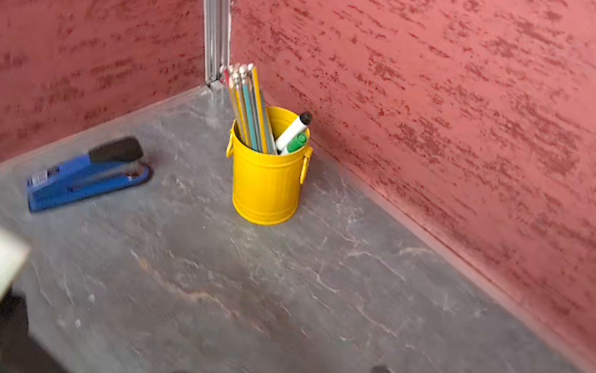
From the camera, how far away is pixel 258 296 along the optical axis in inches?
20.27

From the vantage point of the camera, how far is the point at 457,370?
1.602ft

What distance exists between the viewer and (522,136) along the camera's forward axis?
468 mm

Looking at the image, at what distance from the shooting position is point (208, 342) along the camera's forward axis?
0.471 m

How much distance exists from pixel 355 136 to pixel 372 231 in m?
0.138

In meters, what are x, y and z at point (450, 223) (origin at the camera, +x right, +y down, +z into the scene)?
(0.199, 0.043, 0.595)

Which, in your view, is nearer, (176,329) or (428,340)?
(176,329)

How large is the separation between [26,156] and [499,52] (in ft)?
2.225

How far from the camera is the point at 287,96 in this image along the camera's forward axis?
0.738 m

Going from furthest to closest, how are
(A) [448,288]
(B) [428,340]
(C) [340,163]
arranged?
(C) [340,163]
(A) [448,288]
(B) [428,340]

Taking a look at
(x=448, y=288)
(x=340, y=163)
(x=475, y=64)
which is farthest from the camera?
(x=340, y=163)

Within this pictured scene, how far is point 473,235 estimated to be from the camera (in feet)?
1.885

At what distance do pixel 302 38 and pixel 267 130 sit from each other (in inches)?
7.59

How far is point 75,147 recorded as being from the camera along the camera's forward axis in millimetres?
693

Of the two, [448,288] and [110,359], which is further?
[448,288]

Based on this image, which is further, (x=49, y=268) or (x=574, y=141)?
(x=49, y=268)

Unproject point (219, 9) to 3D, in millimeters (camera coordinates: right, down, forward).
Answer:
(-143, -298, 757)

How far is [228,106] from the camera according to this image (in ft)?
2.461

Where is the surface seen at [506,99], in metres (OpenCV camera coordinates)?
(0.216, -0.087, 0.463)

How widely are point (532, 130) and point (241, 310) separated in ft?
1.168

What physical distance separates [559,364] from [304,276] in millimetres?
291

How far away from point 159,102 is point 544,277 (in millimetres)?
661

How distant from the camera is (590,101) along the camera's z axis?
0.407 meters
